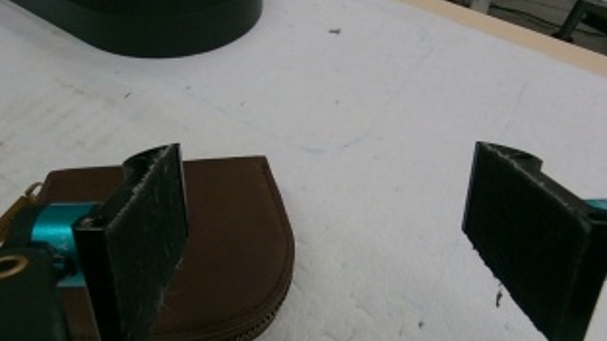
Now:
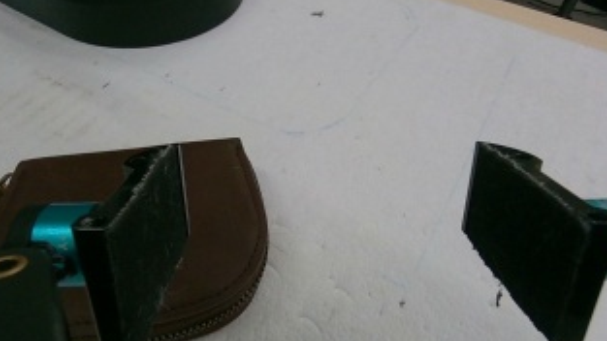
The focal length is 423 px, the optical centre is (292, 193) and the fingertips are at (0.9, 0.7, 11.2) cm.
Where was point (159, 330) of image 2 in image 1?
out of view
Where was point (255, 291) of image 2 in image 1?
[279, 309]
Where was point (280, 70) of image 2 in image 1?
[299, 87]
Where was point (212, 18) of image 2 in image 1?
[231, 31]
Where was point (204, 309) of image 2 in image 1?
[234, 326]
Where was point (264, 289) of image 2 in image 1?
[288, 307]
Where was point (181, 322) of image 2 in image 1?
[210, 339]
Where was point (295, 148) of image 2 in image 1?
[315, 166]
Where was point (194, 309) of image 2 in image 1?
[224, 326]
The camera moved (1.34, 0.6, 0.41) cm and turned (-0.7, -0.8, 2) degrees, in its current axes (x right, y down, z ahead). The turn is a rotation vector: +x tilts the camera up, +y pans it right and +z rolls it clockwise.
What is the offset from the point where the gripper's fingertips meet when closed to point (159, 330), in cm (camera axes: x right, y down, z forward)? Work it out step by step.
Match in image 1: out of view, so can't triangulate
Depth ≈ 14.3 cm
Right of the camera = (x − centre x) × depth / focal length = (159 − 292) × 14.3 / 423 = -4.5 cm
Down from the camera = (y − centre y) × depth / focal length = (330 − 193) × 14.3 / 423 = 4.6 cm
From the fingertips = (right, down, depth) − fingertips = (-4.5, 4.6, 14.3) − (0.9, 0.7, 11.2) = (-5.4, 3.9, 3.1) cm
Between the fingers? no
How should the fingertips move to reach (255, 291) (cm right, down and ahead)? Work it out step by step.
Match in image 1: (279, 309)
Lens distortion: small
Without the rotation = (279, 309) rotated by (0.7, 0.8, -2) degrees = (289, 304)
Parallax in x = 289 − 255 = 34 px
Pixels from centre = 289 − 292 = -3 px
Depth = (focal length × move right − pixels from centre × move ahead) / parallax = (423 × 1.34 − (-3) × 0.41) / 34 = (566.82 − (-1.23)) / 34 = 568.05 / 34 = 16.7 cm
Right of the camera = (x − centre x) × depth / focal length = (255 − 292) × 16.7 / 423 = -1.5 cm
Down from the camera = (y − centre y) × depth / focal length = (291 − 193) × 16.7 / 423 = 3.9 cm
From the fingertips = (right, down, depth) − fingertips = (-1.5, 3.9, 16.7) − (0.9, 0.7, 11.2) = (-2.4, 3.2, 5.5) cm
Between the fingers? no
